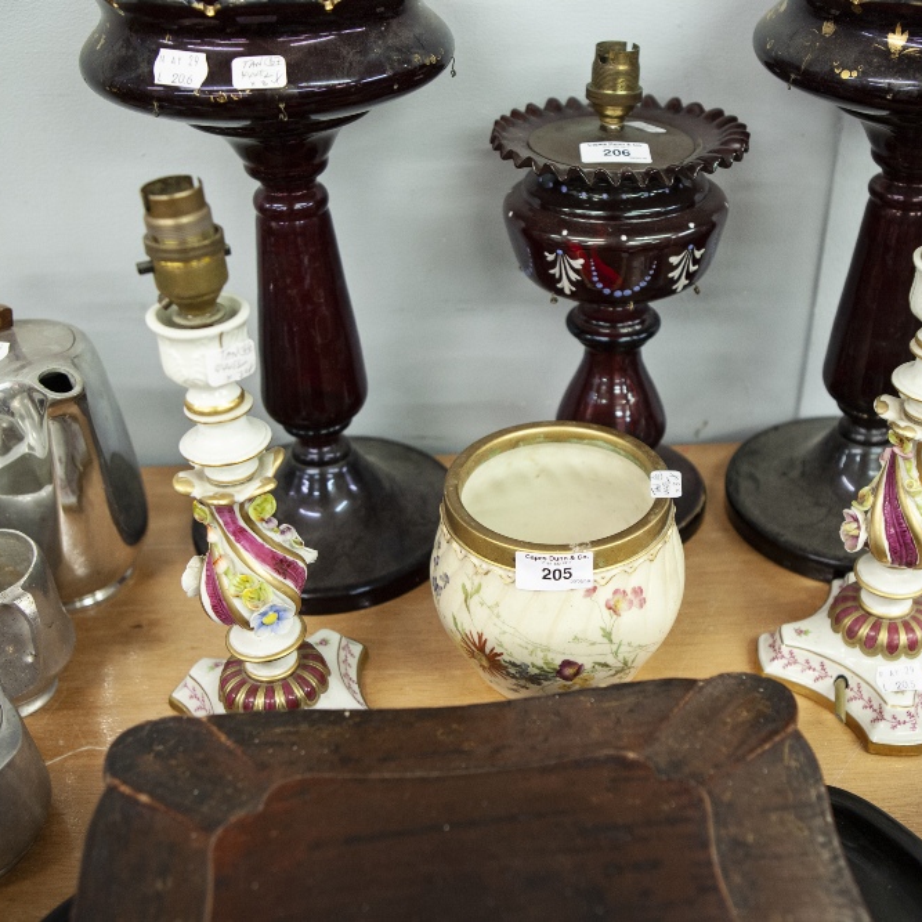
the cranberry glass lamp at (621, 232) ↔ the pewter lidded pot at (33, 438) distance - 0.325 m
the cranberry glass lamp at (621, 232) to the brass bulb holder at (184, 252) depth separation - 0.139 m
the pewter lidded pot at (33, 438) distance from lens - 0.792 m
the surface at (604, 568) camera range - 0.691 m
the surface at (850, 680) range from camera - 0.792 m
viewer distance to the surface at (770, 214) - 0.905 m
the surface at (606, 469) depth estimate - 0.779 m
range the surface at (606, 469) to the brass bulb holder at (184, 252) - 0.256 m
